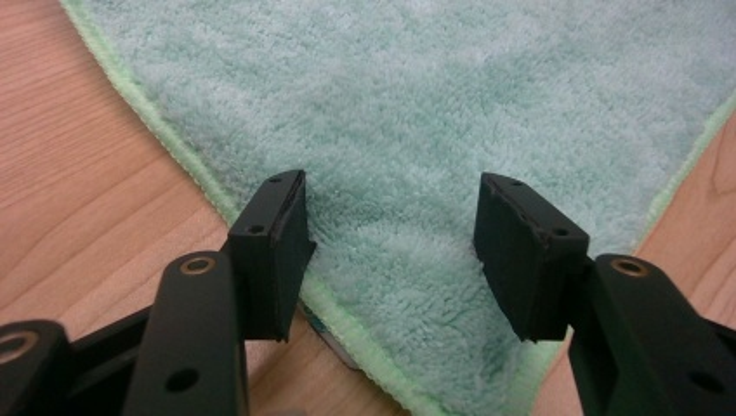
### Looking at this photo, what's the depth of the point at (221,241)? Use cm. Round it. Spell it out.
Eleven centimetres

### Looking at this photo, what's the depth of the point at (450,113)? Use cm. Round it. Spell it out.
Twelve centimetres

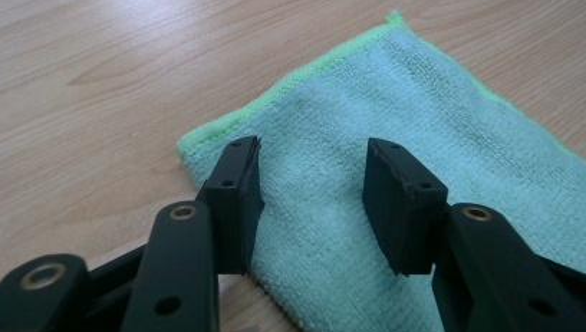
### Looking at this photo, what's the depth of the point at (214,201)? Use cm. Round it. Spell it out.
Seven centimetres

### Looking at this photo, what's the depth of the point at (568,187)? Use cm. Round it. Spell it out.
Ten centimetres

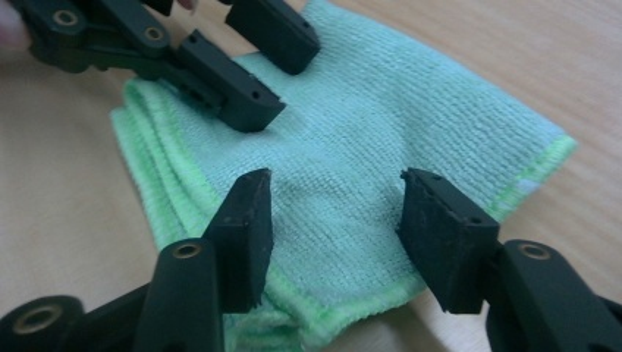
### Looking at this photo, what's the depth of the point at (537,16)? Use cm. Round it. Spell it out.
Seventeen centimetres

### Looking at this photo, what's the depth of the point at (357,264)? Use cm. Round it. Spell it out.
Eight centimetres

